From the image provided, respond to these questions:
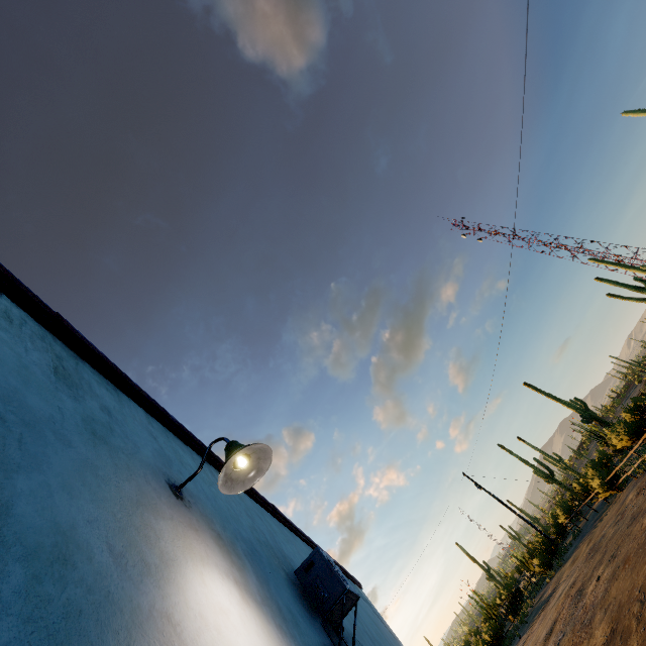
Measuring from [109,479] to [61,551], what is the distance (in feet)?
2.24

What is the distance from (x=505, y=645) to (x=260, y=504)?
1132 inches

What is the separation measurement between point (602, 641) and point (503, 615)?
37768 millimetres

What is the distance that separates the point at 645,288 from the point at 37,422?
3847 cm

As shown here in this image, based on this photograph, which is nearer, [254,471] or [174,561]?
[174,561]

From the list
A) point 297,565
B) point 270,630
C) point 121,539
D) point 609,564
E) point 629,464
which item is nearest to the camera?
point 121,539

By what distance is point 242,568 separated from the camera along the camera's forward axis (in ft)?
8.48

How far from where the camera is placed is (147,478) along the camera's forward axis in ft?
7.30

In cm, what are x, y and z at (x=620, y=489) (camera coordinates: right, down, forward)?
(1714, 957, 1862)

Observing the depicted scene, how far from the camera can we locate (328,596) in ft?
11.6

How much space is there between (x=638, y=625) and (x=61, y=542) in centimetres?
924

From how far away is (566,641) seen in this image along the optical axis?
367 inches

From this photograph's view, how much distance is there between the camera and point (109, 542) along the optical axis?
1.40m

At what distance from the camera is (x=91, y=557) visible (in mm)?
1247

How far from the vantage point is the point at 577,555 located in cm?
1931

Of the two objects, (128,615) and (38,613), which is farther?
(128,615)

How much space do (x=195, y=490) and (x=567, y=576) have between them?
23647mm

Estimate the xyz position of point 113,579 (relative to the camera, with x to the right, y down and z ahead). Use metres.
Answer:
(-0.82, 1.01, 1.27)

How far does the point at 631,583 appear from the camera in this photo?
7254 mm

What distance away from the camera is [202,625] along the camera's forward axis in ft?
5.13

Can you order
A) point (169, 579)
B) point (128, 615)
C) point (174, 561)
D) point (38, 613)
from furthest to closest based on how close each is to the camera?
point (174, 561) > point (169, 579) > point (128, 615) > point (38, 613)

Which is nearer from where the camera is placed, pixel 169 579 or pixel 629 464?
pixel 169 579

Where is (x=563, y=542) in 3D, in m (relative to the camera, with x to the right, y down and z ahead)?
(21.54, 19.65, 28.91)
